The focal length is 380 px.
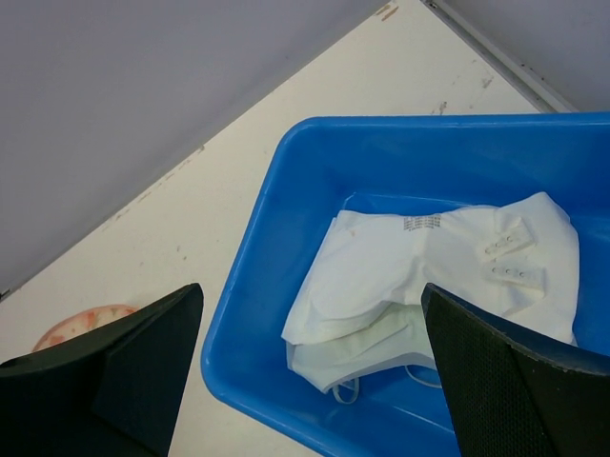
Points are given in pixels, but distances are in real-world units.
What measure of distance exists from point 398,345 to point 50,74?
24.52 inches

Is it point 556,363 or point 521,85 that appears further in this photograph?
point 521,85

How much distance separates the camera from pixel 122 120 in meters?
0.655

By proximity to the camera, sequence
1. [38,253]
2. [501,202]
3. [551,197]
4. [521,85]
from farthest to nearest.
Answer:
[38,253] > [521,85] > [501,202] > [551,197]

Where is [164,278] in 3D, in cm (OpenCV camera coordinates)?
(-25.0, 7.4, 63.0)

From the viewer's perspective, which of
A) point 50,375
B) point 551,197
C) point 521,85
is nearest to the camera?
point 50,375

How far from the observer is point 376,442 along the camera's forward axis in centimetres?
30.2

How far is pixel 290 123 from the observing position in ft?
2.026

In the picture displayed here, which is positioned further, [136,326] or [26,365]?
[136,326]

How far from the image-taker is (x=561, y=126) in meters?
0.288

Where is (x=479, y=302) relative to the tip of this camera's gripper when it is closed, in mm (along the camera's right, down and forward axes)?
(155, 45, 194)

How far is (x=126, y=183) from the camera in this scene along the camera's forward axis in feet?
2.504

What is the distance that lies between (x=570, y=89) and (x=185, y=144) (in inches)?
24.60

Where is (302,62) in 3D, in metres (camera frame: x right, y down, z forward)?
(-0.018, -0.305, 0.661)

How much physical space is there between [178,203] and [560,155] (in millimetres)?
587

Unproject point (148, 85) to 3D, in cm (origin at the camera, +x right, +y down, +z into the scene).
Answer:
(-27.4, -24.9, 62.0)

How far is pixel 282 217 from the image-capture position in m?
0.429

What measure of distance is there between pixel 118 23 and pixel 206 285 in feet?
1.323

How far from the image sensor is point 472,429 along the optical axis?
0.100 meters

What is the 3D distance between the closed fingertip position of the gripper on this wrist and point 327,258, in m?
0.301

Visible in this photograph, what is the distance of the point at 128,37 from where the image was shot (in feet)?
1.815

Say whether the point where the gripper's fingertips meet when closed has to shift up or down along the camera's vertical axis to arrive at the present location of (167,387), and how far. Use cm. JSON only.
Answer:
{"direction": "down", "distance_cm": 2.8}

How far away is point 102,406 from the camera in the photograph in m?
0.077

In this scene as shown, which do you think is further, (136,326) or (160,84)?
(160,84)

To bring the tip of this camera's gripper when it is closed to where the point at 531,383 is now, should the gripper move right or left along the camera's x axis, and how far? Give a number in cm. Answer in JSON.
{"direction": "right", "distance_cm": 4.4}

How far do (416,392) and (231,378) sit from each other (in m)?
0.188

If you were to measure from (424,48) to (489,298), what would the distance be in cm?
38.6
